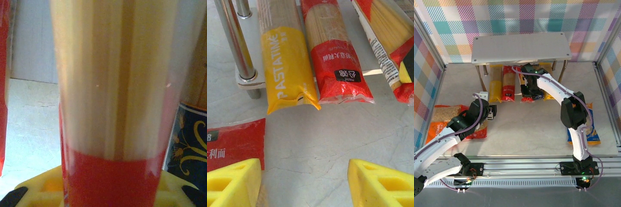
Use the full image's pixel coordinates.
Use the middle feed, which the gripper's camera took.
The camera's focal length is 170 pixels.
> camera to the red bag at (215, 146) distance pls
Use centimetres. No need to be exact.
That's 24 cm.
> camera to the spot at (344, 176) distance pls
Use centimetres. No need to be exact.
That's 28 cm.
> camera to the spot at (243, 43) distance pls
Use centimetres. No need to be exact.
That's 21 cm.
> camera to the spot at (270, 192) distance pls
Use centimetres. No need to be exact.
That's 26 cm.
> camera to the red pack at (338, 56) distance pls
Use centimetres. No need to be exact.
That's 26 cm.
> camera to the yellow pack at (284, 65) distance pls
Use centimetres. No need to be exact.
That's 25 cm.
